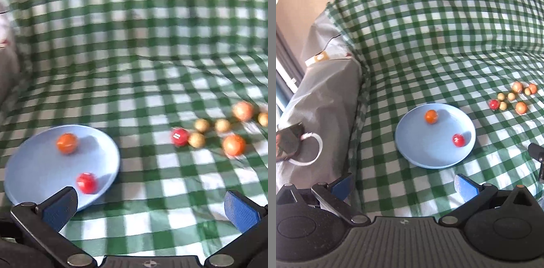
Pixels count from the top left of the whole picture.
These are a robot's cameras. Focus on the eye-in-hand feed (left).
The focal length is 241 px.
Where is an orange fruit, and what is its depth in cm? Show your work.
Location: (66, 143)
Endpoints: (59, 151), (75, 135)
Apparent size = √((75 - 59)² + (151 - 135)²) = 23 px
Physical size ≈ 4.0 cm
Depth = focal length · physical size / apparent size = 241 · 4.0 / 23 = 41.9 cm
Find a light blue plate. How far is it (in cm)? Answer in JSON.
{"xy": [32, 173], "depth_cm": 37.6}
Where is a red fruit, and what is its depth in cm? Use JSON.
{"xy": [87, 183], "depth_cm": 34.2}
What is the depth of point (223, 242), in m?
0.280
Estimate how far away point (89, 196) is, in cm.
34.0
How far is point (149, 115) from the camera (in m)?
0.502
